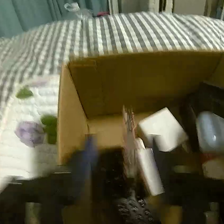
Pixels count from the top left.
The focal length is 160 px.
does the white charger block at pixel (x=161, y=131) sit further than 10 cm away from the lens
Yep

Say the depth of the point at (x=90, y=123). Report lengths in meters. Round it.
~0.22 m

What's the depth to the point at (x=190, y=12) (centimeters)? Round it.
~137 cm

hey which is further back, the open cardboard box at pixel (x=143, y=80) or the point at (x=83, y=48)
The point at (x=83, y=48)

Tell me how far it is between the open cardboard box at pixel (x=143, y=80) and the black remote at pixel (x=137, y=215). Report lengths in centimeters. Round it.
~15 cm

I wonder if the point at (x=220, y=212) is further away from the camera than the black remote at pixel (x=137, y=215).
Nope

